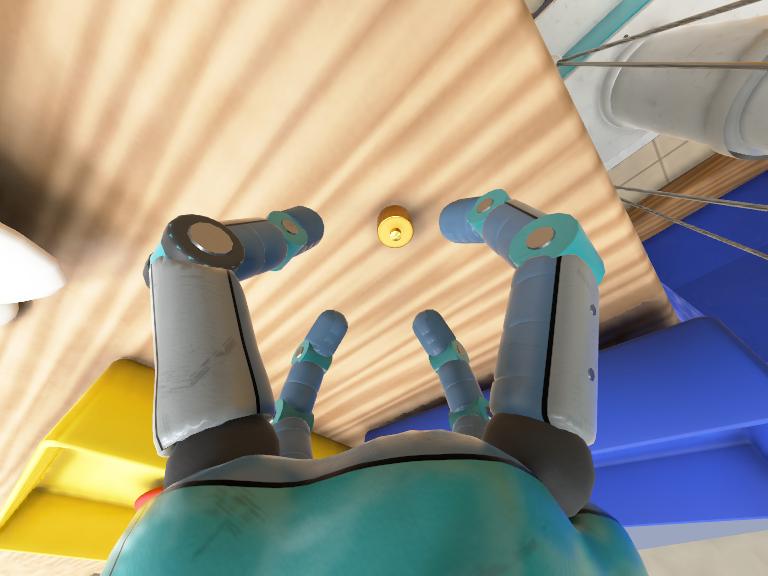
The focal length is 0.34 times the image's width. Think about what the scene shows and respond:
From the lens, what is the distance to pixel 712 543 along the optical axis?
4212 millimetres

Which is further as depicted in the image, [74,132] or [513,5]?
[74,132]

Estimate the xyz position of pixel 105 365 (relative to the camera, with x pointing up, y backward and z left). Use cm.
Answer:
(-8.6, -31.6, 31.0)

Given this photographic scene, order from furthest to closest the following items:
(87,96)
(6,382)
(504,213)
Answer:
(6,382) > (87,96) > (504,213)

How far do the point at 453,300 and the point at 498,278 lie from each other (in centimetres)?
4.4

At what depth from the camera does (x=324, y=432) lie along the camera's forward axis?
0.420 meters

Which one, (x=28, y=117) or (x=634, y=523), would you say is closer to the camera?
(x=28, y=117)

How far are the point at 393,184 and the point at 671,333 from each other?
0.826 feet

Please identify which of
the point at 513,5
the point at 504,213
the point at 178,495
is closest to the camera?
the point at 178,495

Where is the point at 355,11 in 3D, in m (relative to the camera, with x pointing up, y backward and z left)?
(0.140, -0.144, 0.014)

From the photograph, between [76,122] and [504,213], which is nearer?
[504,213]

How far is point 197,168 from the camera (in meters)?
0.190

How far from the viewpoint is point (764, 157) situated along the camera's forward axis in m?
0.422

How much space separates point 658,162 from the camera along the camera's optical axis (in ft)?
3.013

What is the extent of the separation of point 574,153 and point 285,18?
0.616 ft

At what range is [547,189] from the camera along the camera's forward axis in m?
0.202

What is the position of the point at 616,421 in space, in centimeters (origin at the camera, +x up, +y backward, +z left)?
(-10.4, -22.2, -18.2)

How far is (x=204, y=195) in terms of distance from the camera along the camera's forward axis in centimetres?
20.1

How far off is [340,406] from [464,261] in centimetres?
25.9

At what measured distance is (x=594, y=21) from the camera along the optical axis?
61.2 centimetres

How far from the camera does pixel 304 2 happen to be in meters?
0.142

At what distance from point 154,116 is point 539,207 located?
26.0cm

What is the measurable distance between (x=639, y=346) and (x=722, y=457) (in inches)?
11.59
